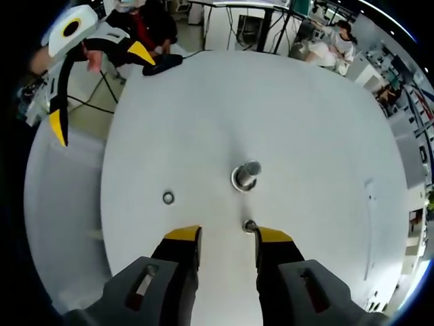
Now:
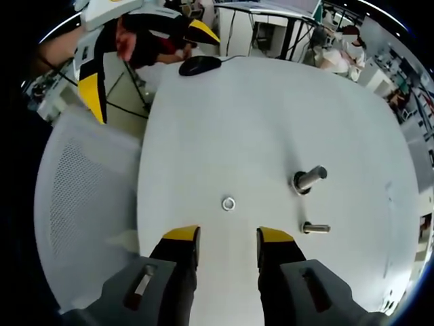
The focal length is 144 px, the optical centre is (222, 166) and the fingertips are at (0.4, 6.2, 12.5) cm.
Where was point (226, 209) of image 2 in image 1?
[166, 204]
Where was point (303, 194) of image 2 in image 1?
[246, 191]
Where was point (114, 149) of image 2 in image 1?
[82, 151]
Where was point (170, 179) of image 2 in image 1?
[123, 177]
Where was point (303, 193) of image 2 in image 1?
[246, 190]
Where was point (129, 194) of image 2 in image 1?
[94, 193]
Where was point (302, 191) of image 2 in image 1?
[245, 188]
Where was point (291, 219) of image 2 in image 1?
[232, 218]
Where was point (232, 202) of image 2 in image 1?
[172, 197]
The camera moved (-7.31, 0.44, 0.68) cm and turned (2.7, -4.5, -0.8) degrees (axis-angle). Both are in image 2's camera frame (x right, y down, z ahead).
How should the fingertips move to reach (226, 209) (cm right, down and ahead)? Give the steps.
Match in image 1: (166, 204)
Lens distortion: too large to triangulate
Estimated depth ≈ 19.4 cm
Right of the camera ≈ 0.6 cm
Down from the camera ≈ 6.0 cm
Offset = (right, down, depth) − fingertips = (0.6, 6.0, 19.4) − (0.4, 6.2, 12.5) = (0.2, -0.2, 6.9) cm
Between the fingers? no
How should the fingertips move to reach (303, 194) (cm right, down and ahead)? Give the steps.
Match in image 1: (246, 191)
Lens distortion: too large to triangulate
Estimated depth ≈ 18.1 cm
Right of the camera ≈ 11.7 cm
Down from the camera ≈ 4.1 cm
Offset = (right, down, depth) − fingertips = (11.7, 4.1, 18.1) − (0.4, 6.2, 12.5) = (11.3, -2.1, 5.6) cm
Between the fingers? no
